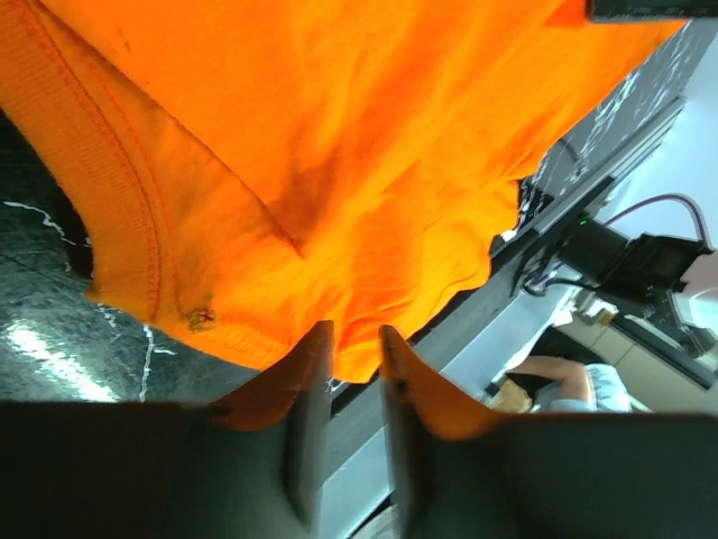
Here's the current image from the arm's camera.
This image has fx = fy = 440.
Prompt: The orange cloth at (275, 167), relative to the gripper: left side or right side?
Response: left

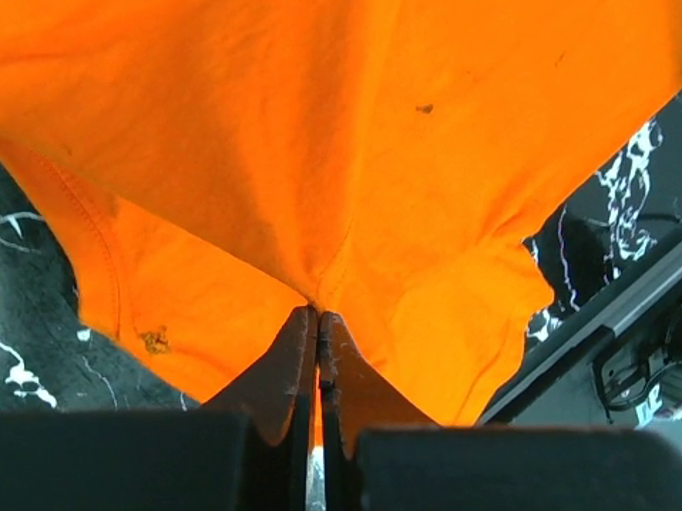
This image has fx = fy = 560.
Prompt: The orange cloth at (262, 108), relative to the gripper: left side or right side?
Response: left

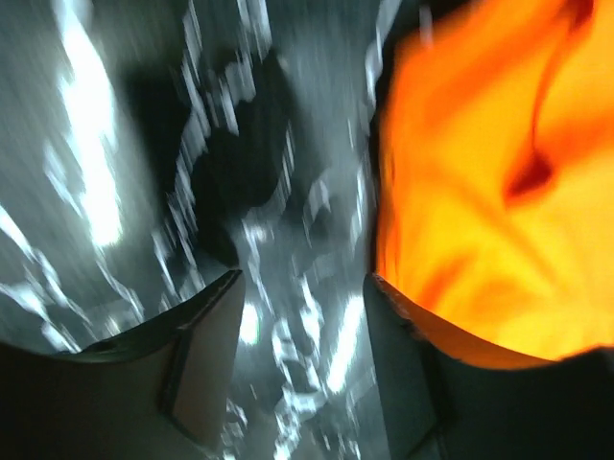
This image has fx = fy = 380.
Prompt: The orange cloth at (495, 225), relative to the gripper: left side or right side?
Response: right

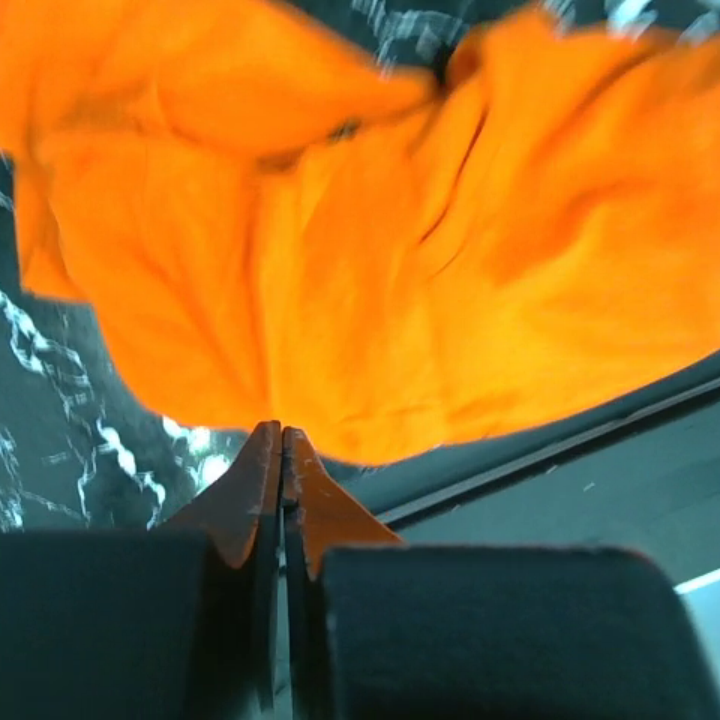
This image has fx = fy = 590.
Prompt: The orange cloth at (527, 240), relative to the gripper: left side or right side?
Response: right

